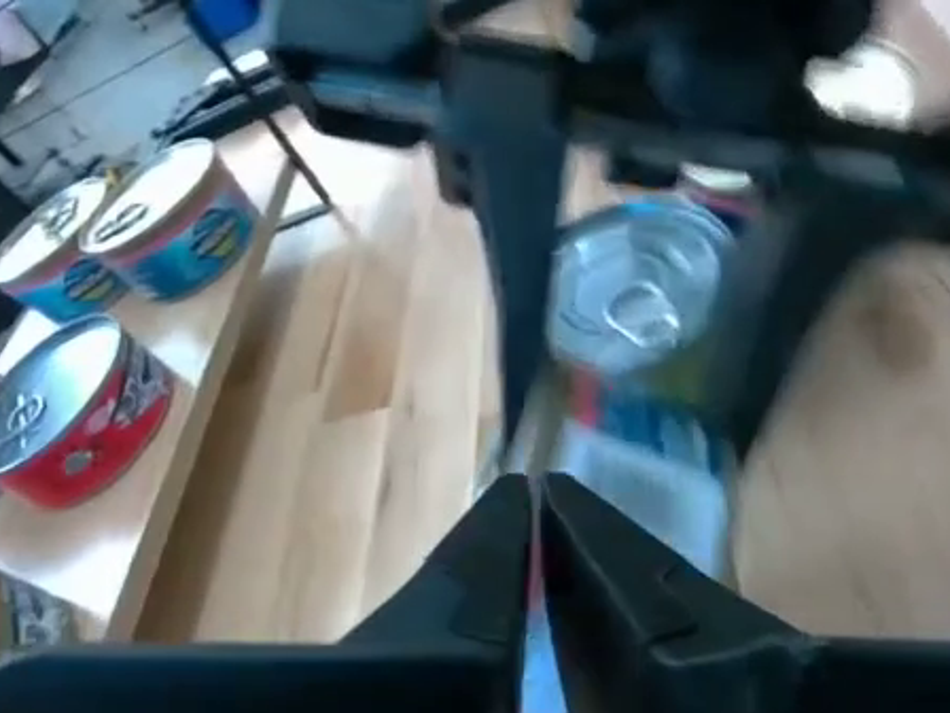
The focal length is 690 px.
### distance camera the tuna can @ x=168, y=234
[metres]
0.335 metres.

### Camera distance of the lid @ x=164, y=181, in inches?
14.0 inches.

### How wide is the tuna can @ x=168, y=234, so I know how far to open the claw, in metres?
0.076 metres.

